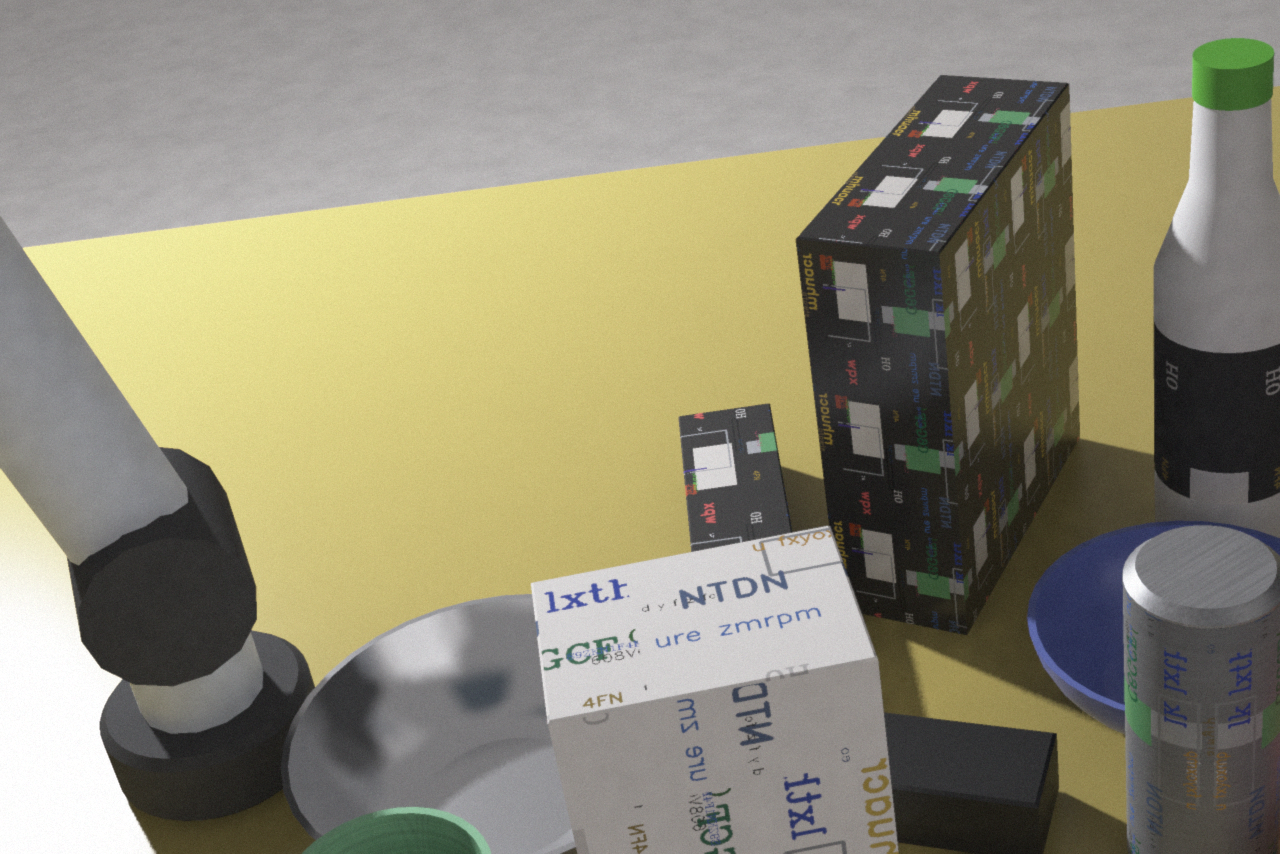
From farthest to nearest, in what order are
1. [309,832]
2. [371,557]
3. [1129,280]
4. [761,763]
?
[1129,280], [371,557], [309,832], [761,763]

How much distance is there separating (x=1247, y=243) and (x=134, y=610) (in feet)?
1.502

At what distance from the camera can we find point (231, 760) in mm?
785

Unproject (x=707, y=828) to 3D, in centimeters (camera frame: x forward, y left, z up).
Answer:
(59.7, -2.1, -12.5)

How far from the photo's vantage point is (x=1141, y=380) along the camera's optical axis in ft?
3.203

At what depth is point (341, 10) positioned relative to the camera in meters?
3.956

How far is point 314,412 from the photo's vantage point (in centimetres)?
107.2

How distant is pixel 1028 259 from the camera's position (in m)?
0.827

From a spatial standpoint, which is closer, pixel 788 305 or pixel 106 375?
pixel 106 375

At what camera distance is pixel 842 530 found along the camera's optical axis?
0.830m

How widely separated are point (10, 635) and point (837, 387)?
43.0 centimetres

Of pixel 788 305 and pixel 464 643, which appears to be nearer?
pixel 464 643

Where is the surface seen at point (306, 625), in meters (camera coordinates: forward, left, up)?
(0.906, 0.157, -0.094)

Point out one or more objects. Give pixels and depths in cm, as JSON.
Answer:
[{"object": "can", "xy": [1202, 693], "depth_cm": 63.1}, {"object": "bottle", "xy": [1222, 305], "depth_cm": 76.4}]

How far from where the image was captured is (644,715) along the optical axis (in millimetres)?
570

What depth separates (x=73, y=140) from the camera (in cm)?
356.7

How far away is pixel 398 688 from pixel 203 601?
0.102 meters

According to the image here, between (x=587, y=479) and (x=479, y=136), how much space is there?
94.42 inches
